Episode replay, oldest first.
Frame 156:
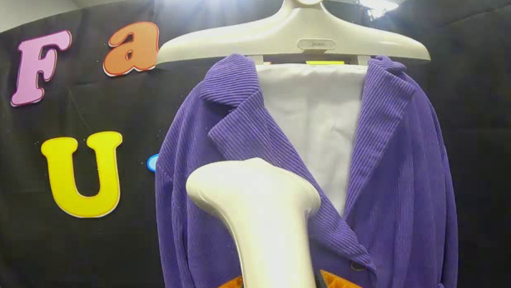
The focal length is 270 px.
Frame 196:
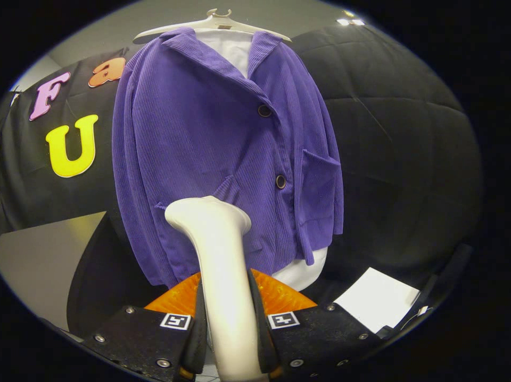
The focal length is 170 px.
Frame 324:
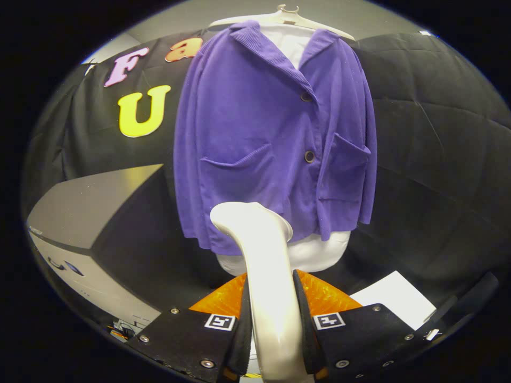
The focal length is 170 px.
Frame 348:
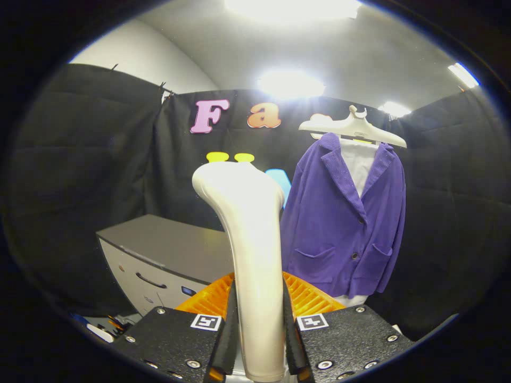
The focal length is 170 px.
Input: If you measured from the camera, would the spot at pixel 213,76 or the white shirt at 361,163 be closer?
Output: white shirt at 361,163
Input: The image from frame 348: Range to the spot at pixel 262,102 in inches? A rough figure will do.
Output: 43
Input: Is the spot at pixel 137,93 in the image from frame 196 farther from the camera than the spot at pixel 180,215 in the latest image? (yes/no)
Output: No
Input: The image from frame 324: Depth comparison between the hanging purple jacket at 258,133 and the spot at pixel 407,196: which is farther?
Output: spot at pixel 407,196
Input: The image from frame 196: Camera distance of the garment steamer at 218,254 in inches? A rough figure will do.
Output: 5
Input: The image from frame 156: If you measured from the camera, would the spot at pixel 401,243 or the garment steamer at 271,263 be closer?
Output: garment steamer at 271,263
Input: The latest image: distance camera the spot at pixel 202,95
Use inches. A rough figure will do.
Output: 43
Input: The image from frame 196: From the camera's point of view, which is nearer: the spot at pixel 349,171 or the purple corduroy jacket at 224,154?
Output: purple corduroy jacket at 224,154
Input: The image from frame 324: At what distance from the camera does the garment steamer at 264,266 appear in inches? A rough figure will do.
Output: 5
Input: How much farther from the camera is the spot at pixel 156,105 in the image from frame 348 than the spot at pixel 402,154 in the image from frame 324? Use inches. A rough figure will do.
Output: 20
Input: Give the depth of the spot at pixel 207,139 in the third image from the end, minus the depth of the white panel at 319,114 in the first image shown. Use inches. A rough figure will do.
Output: -3
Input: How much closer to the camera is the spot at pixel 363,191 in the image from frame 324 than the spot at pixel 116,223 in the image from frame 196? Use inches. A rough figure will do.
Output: 10
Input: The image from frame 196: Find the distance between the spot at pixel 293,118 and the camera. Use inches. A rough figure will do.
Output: 10
